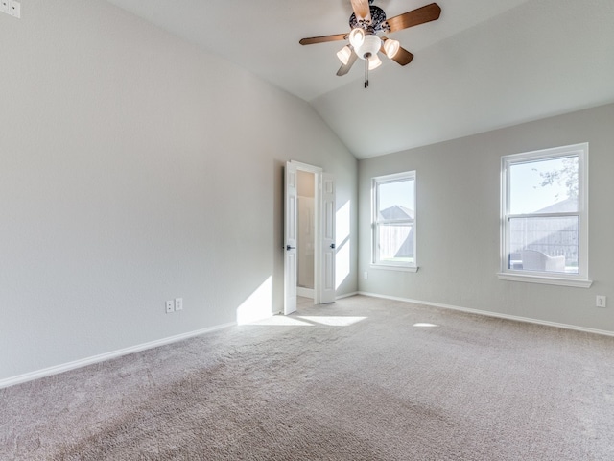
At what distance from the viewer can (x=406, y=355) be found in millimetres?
2744

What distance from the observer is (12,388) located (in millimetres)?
2170

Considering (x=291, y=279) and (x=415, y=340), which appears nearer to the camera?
(x=415, y=340)

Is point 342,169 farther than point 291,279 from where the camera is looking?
Yes

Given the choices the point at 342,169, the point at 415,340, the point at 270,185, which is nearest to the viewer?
the point at 415,340

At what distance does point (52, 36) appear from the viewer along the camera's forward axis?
2385 millimetres

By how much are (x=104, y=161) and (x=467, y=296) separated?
4.67 m

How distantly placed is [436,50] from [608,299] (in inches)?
131

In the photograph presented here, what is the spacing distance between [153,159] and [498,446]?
343cm

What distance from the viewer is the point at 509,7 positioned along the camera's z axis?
262 cm

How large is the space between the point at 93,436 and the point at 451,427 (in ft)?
6.69

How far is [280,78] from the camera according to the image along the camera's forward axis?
12.7 feet

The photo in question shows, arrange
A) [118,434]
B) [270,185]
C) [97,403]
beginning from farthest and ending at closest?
1. [270,185]
2. [97,403]
3. [118,434]

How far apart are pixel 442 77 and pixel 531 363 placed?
10.3 feet

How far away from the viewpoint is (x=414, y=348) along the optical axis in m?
2.92

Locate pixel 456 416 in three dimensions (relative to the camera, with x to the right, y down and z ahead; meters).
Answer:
(0.93, 1.16, 1.84)

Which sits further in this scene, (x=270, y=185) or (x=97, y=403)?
(x=270, y=185)

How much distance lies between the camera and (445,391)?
213 centimetres

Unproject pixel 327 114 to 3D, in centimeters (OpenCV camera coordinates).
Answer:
(33, -184, 470)

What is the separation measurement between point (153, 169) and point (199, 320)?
1.67 meters

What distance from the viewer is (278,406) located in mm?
1933

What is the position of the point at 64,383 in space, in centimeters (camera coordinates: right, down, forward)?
(-184, 116, 224)

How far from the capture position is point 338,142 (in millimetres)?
5094
